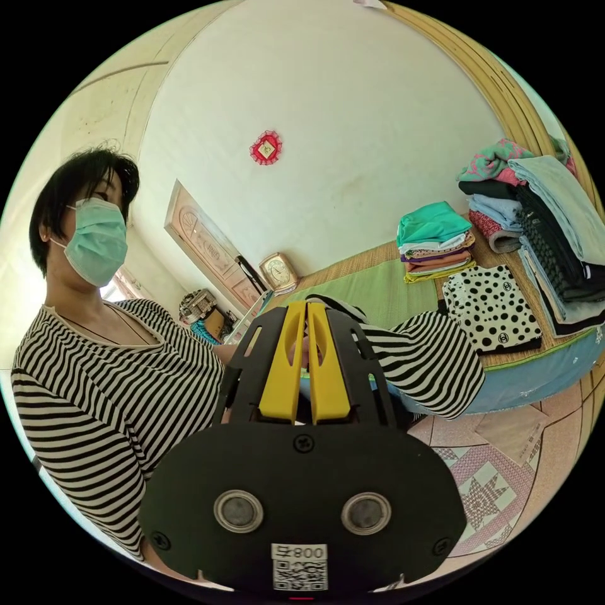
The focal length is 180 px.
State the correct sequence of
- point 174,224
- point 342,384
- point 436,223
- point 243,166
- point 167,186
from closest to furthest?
point 342,384
point 436,223
point 243,166
point 167,186
point 174,224

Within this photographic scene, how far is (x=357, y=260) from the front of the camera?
1.226m

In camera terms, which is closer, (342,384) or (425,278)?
(342,384)

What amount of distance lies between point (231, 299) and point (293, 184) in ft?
6.457

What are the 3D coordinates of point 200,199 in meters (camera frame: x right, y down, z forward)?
(-1.092, -1.093, 1.438)

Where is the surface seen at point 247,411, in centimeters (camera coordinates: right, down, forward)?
(-2.2, 3.9, 5.7)

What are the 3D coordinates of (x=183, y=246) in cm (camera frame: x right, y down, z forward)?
(-178.7, -85.9, 214.1)

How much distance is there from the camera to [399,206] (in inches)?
36.61

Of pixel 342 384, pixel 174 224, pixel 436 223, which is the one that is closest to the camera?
pixel 342 384

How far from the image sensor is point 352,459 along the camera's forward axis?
0.039m

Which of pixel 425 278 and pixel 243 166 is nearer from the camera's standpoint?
pixel 425 278

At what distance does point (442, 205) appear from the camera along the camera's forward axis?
63.4cm

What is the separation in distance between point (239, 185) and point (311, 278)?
1021 millimetres

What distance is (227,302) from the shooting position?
8.568 feet

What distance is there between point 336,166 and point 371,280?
76.1 centimetres

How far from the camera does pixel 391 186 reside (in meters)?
0.867

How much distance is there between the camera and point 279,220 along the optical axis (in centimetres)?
134.9

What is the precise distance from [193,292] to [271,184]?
2604 mm

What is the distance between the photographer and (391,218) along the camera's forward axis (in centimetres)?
101.0

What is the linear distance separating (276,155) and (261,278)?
125.3 cm

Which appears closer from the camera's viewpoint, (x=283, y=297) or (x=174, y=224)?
(x=283, y=297)

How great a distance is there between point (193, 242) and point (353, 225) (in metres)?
2.138

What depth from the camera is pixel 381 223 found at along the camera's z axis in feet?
3.483
